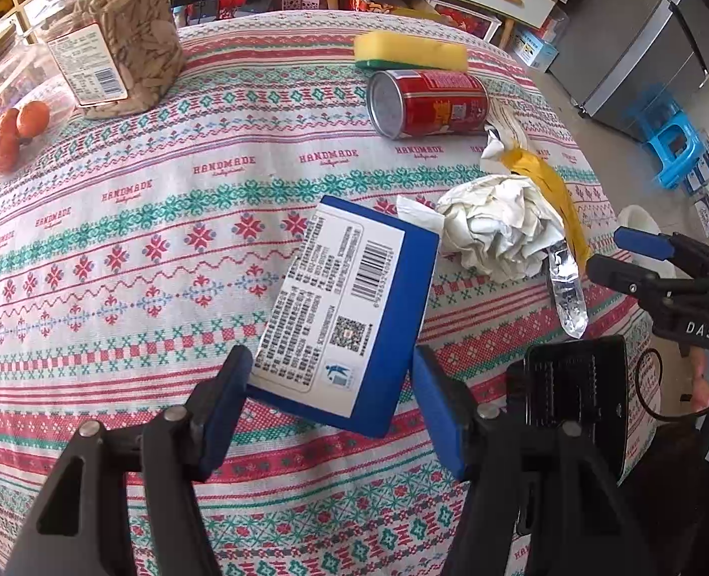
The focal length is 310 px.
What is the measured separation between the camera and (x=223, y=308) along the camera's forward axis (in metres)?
0.148

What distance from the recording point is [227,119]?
0.592ft

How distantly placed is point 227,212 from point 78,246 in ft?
0.354

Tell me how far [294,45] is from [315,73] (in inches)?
2.14

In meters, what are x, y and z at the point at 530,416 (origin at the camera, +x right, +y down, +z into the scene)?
(0.095, 0.069, 0.136)

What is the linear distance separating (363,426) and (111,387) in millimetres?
134

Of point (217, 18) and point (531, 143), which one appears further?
point (217, 18)

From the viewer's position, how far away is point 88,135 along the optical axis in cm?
15.8

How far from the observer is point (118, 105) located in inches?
6.19

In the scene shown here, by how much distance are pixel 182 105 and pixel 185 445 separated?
22.9 cm

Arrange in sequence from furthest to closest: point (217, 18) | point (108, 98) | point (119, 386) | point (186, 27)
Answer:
1. point (217, 18)
2. point (186, 27)
3. point (108, 98)
4. point (119, 386)

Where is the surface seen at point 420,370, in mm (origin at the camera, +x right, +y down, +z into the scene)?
(24, 30, 107)

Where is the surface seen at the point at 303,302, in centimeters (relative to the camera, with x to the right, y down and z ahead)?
(-1.9, 0.5, 11.4)

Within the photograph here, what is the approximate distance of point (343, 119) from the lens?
0.677 ft

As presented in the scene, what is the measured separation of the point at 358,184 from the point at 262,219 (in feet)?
0.216

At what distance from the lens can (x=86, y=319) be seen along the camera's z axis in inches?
5.06

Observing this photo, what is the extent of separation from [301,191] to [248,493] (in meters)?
0.174

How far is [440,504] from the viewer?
0.467 ft

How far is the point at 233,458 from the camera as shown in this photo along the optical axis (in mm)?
126

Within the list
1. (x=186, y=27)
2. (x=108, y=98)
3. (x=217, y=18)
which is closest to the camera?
(x=108, y=98)

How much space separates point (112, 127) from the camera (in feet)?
0.542
